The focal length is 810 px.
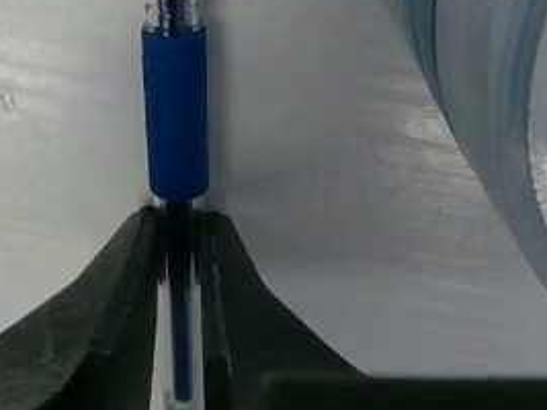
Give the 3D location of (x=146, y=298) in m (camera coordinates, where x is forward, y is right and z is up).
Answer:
(0.115, -0.018, -0.013)

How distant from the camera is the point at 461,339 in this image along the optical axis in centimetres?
16.3

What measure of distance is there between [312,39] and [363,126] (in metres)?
0.018

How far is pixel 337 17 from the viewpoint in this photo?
0.128 metres

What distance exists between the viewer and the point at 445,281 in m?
0.155

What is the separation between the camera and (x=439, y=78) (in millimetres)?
79

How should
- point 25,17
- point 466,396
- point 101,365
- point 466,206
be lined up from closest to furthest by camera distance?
point 466,396, point 101,365, point 25,17, point 466,206

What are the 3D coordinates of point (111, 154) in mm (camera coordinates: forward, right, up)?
(140, -29, 9)

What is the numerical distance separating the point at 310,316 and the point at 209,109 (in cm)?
4.8

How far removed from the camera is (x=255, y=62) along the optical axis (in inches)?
5.17

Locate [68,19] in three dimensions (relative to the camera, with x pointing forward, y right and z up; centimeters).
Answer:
(12.6, -3.3, 3.0)

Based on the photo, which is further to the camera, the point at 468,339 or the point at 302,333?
the point at 468,339

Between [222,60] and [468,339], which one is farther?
[468,339]

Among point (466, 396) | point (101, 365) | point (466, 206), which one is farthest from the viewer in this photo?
point (466, 206)

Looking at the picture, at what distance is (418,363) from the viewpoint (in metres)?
0.166

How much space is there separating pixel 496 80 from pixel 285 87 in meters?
0.074

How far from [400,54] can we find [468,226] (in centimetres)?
3.6

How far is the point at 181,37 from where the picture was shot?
4.82 inches

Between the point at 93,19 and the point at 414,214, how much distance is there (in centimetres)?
6.6

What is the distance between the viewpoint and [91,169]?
0.141 m

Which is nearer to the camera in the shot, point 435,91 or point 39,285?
point 435,91

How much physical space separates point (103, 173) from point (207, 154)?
1.9 cm

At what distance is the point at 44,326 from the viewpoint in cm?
9.1
